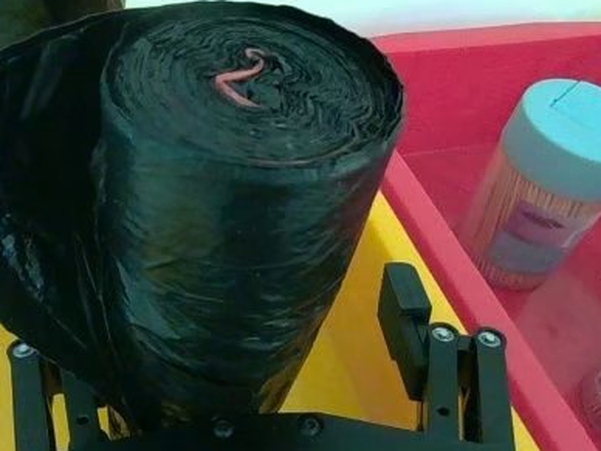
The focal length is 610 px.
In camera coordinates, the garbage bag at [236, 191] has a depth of 3 inches.
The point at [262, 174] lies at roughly 3 inches from the camera.
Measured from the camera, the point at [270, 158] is 3 inches away.
